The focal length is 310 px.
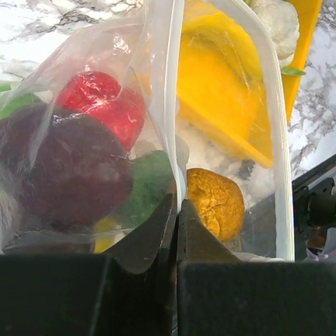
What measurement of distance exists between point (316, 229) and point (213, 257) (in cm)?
57.6

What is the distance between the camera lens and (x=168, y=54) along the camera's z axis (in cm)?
12.3

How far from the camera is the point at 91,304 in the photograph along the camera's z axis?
0.033 metres

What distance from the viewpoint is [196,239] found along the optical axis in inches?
3.63

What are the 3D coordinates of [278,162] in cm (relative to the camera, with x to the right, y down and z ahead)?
(7.6, -0.4, 20.3)

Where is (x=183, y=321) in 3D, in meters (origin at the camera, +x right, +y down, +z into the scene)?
(0.002, 0.015, 0.030)

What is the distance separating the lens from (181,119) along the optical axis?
0.404 metres

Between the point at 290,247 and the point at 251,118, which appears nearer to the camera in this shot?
the point at 290,247

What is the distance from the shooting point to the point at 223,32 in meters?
0.399

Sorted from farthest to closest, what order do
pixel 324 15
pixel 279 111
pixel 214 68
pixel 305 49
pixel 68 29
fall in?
pixel 324 15 > pixel 305 49 > pixel 214 68 > pixel 68 29 > pixel 279 111

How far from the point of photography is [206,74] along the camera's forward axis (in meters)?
0.439

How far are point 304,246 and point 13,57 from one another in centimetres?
55.5

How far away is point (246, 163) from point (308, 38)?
0.239m

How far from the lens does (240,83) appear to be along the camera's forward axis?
0.478 m

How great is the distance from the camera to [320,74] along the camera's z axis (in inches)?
24.86

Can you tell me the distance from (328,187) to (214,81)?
1.176 feet

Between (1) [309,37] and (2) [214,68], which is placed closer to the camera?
(2) [214,68]

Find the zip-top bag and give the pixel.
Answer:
[95,63]
